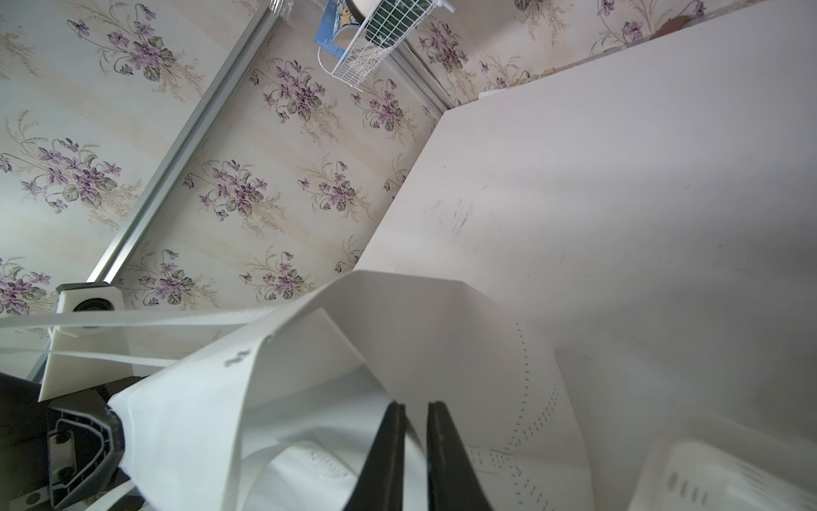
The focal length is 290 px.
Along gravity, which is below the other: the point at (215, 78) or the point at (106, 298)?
the point at (106, 298)
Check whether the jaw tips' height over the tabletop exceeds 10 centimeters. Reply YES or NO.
YES
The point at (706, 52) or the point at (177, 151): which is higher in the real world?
the point at (177, 151)
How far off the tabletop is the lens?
24.9 centimeters
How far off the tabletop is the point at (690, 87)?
0.0 centimeters
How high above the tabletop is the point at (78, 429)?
26.1 centimeters
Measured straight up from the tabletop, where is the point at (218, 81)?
38.6 centimeters
